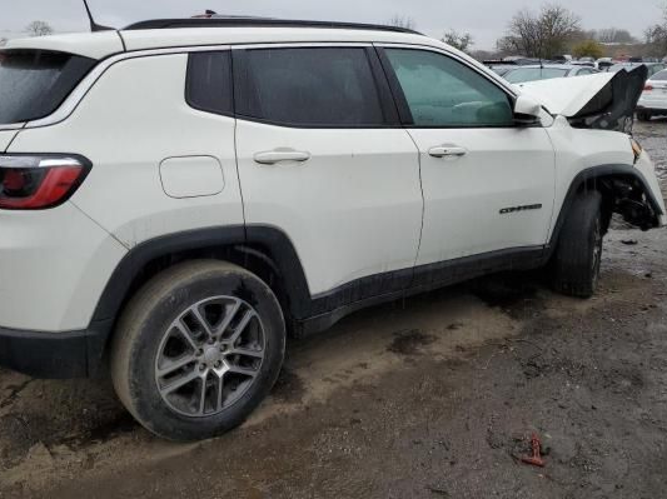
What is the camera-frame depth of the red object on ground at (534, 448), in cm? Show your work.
Opposite edges: (533, 434), (533, 466)
Physical size across the view ~ 13.7 cm
Size in the image = 466 - 434 = 32 px
Focal length ~ 590 px
Distance from the camera = focal length * physical size / size in the image = 590 * 13.7 / 32 = 252.6 cm
